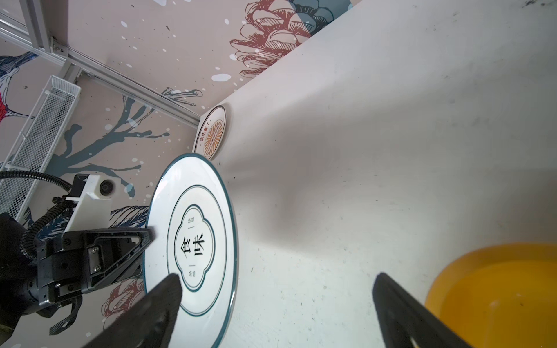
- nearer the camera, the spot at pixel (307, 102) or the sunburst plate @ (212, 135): The spot at pixel (307, 102)
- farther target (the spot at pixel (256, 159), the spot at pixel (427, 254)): The spot at pixel (256, 159)
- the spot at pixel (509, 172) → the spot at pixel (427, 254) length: 8.7 cm
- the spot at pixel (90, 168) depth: 56.7 cm
